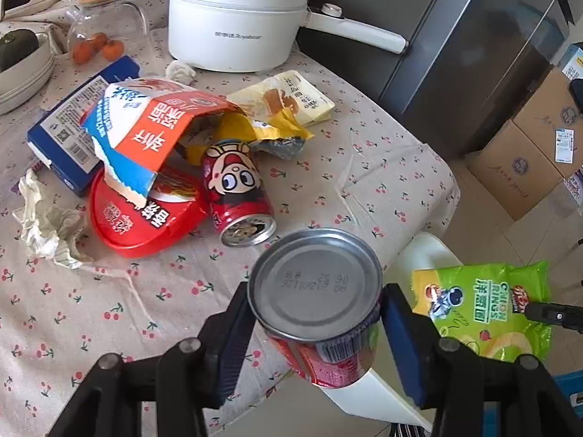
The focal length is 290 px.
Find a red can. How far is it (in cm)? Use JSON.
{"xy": [235, 194], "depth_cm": 21.4}
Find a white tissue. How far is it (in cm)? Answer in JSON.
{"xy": [181, 72], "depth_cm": 32.5}
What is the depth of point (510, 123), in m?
0.871
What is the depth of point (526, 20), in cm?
45.2
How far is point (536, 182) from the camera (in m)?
0.885
